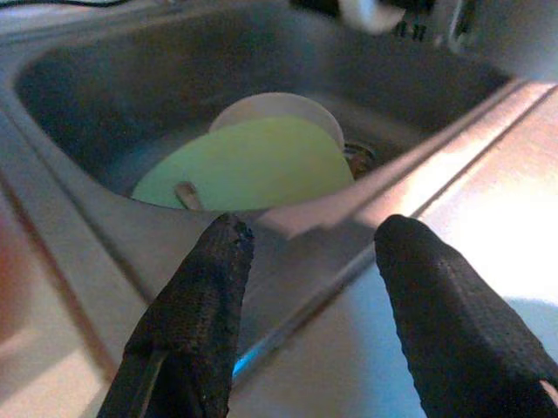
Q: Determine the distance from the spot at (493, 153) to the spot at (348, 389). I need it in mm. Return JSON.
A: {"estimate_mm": 159}
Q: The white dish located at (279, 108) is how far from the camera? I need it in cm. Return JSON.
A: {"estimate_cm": 46.6}
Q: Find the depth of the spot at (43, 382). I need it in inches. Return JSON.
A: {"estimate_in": 4.4}
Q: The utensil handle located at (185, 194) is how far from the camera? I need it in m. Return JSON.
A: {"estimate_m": 0.376}
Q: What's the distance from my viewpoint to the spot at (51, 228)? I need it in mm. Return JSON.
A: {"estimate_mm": 157}
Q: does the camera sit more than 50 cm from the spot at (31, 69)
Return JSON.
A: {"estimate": false}
